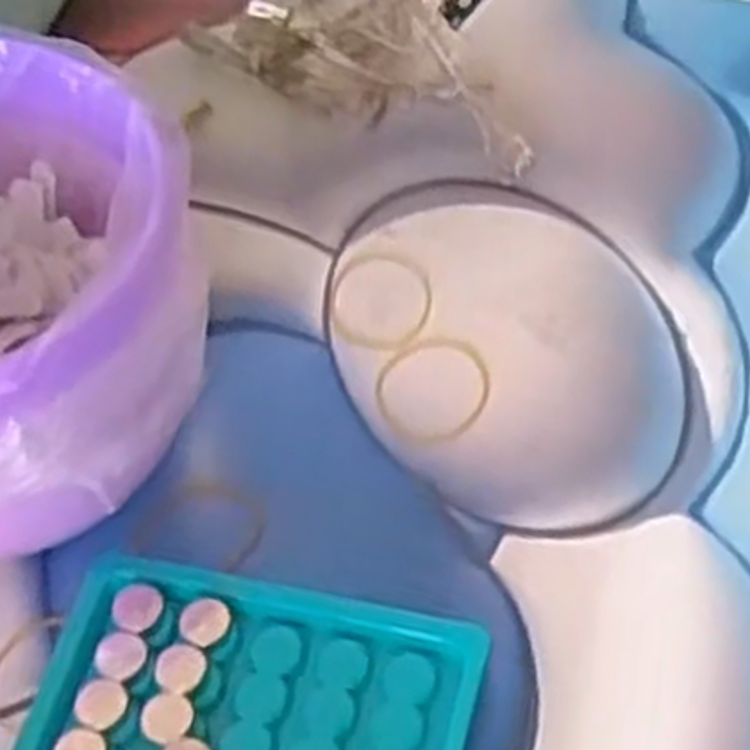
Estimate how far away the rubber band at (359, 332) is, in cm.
37.6
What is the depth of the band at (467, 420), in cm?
36.0
